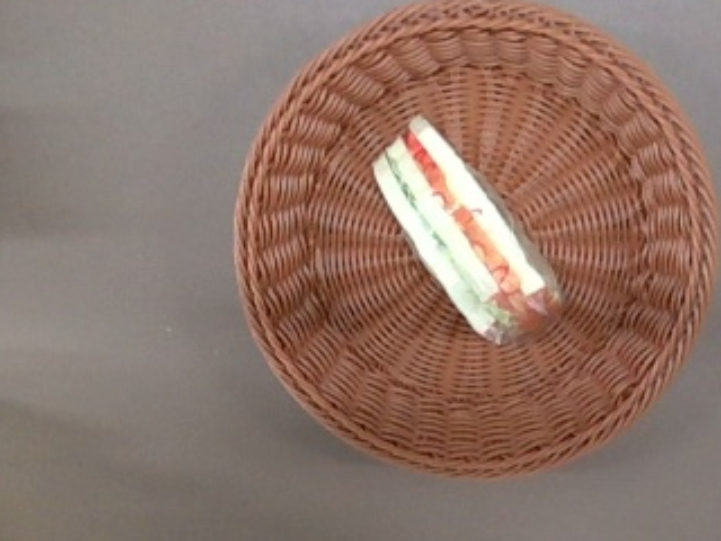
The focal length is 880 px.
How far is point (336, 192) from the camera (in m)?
0.566
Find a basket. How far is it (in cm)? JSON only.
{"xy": [544, 102], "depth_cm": 54.5}
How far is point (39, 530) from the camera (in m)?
0.654
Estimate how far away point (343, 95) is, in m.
0.528
